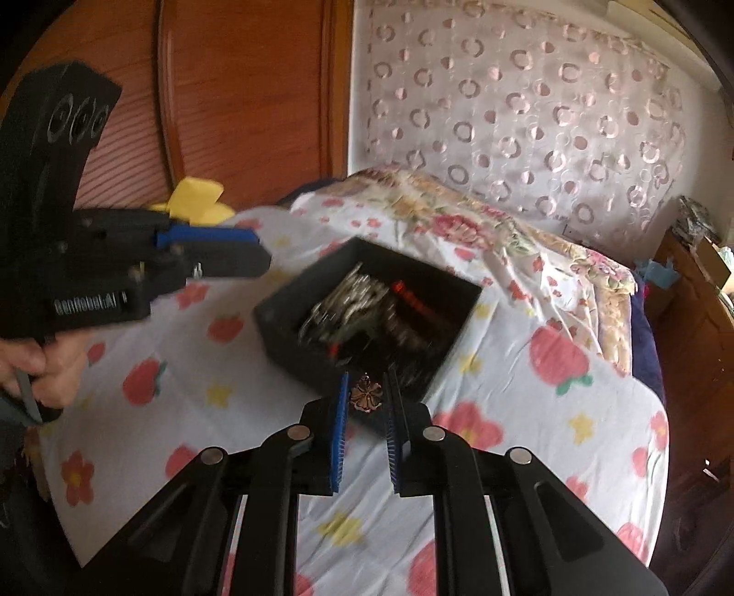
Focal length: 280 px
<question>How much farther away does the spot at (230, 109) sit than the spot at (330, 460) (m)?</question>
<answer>0.588 meters</answer>
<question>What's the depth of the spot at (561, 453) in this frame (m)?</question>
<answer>0.160 meters</answer>
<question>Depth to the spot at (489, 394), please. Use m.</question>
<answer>0.204 meters</answer>
